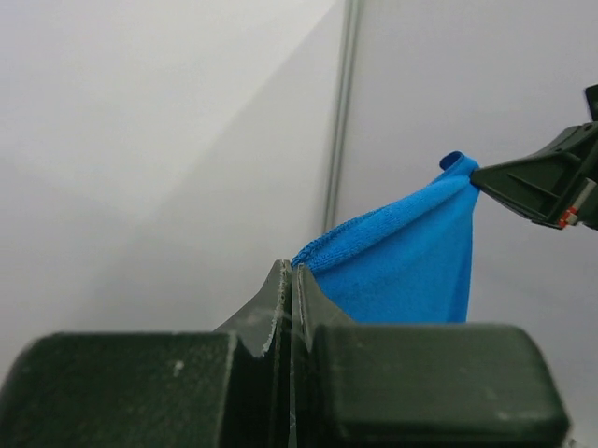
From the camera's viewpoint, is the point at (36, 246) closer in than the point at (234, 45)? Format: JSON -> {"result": true}
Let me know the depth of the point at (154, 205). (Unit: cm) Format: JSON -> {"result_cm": 73.8}
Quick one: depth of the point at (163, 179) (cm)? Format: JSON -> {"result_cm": 73.5}
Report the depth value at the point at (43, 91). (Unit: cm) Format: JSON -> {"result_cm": 55.4}
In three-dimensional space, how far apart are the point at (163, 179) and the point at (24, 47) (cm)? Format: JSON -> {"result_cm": 29.5}
